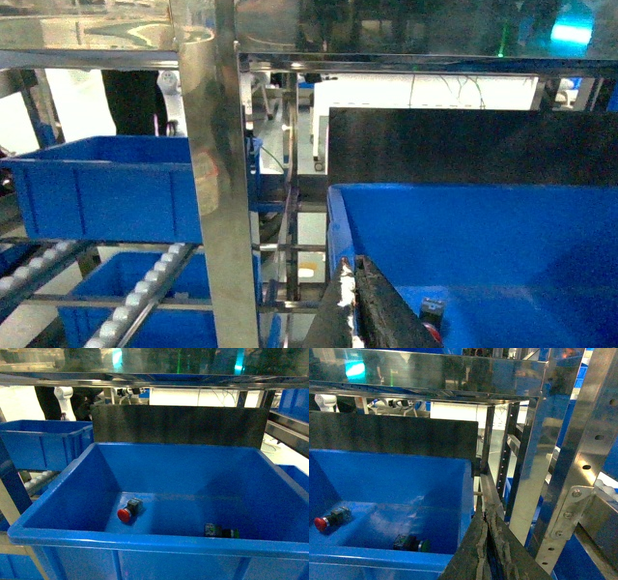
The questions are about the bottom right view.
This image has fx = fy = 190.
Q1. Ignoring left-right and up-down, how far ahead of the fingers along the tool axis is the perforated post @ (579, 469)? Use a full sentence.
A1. Looking down the gripper's axis, the fingertips are behind the perforated post @ (579, 469) by 19.1 centimeters.

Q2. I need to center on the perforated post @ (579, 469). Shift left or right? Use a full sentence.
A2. The lateral correction needed for the perforated post @ (579, 469) is to the right.

